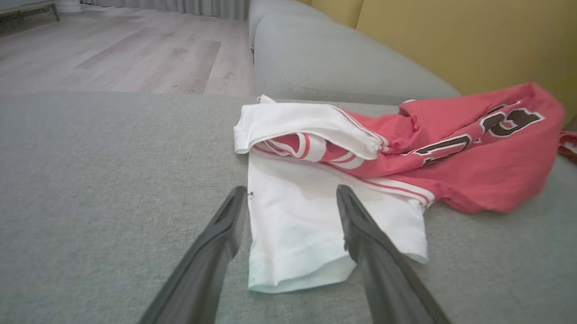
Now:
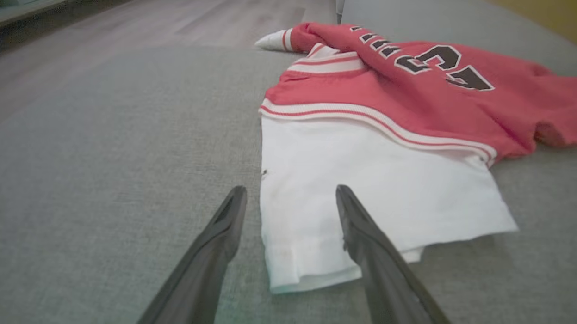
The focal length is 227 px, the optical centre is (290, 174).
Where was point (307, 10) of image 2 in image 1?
[223, 44]
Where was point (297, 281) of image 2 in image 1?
moved
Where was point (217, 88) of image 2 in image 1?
[82, 140]
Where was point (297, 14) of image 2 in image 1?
[213, 47]
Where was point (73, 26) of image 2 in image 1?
out of view
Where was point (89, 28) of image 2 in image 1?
out of view
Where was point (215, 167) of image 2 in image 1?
[59, 232]
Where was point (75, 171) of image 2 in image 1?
out of view
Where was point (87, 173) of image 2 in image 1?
out of view
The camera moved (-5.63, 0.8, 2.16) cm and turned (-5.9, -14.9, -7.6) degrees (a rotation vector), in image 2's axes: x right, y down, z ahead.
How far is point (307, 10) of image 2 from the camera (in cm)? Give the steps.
Match in image 1: (223, 44)
Lens distortion: small
Corrected for the turn = (223, 44) rotated by (5.9, 14.9, 7.6) degrees = (301, 12)
Disparity in x = 301 - 307 = -6 px, too small to triangulate
Estimated depth ~ 183.0 cm
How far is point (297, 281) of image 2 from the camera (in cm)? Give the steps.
Match in image 1: it moved, so can't triangulate
Estimated depth ~ 9.6 cm
